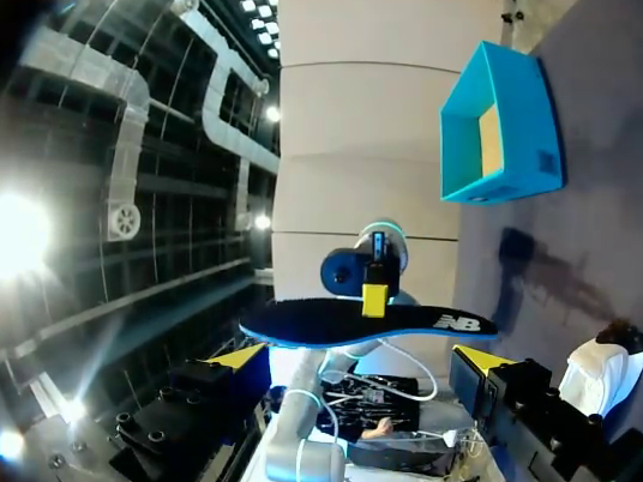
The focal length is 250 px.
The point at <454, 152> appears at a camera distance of 64.8 cm.
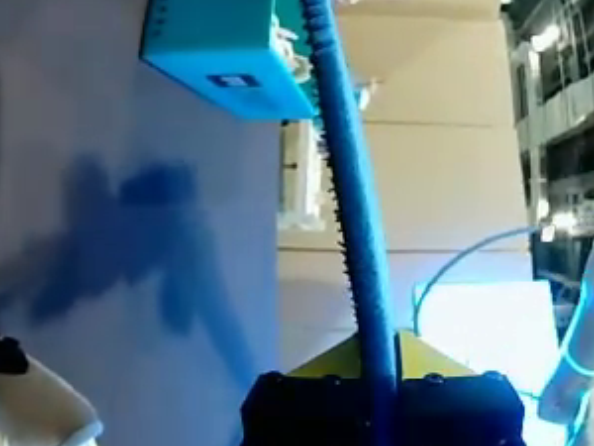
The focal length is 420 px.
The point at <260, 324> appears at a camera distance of 89.7 cm.
